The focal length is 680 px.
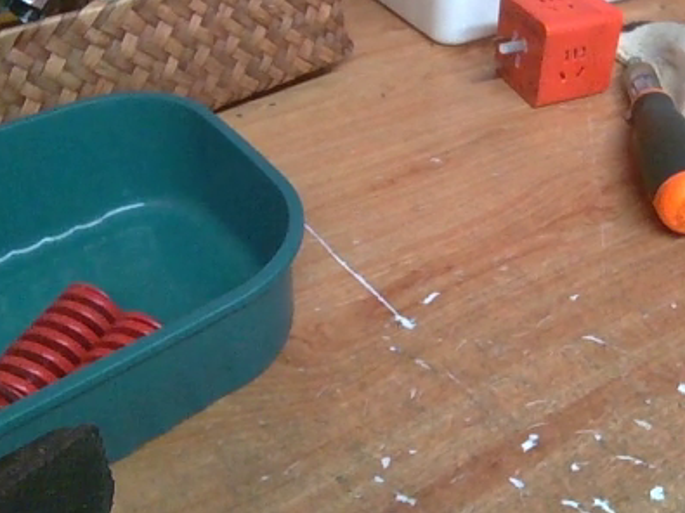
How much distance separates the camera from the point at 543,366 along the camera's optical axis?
0.285 meters

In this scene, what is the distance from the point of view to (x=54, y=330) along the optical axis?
278 millimetres

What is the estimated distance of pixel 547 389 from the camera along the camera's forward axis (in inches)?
10.91

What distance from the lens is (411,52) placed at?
497 mm

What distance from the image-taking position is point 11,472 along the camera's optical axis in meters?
0.083

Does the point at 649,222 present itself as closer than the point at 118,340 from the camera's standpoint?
No

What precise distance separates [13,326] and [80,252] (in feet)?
0.161

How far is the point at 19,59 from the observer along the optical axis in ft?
1.169

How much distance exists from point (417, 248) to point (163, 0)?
19.5 cm

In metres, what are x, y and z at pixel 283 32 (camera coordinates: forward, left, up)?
(0.424, 0.037, 0.141)

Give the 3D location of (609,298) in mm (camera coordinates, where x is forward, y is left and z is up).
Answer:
(310, -127, -20)

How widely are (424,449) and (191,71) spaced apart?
26.3 centimetres

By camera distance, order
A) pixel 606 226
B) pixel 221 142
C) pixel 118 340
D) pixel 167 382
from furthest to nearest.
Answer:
pixel 606 226 > pixel 221 142 > pixel 118 340 > pixel 167 382

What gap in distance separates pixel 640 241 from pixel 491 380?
122mm

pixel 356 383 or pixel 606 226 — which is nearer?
pixel 356 383

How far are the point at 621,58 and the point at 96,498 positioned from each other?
1.553 ft

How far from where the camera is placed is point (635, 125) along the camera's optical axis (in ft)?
1.252

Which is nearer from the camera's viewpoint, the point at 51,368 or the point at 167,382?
the point at 167,382

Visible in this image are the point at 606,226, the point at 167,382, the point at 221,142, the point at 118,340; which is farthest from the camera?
the point at 606,226

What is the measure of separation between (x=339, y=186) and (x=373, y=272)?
7.2 centimetres

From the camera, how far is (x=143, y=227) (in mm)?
361

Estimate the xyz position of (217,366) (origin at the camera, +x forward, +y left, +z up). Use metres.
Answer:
(0.260, 0.045, -0.040)

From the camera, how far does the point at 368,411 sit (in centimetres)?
27.7
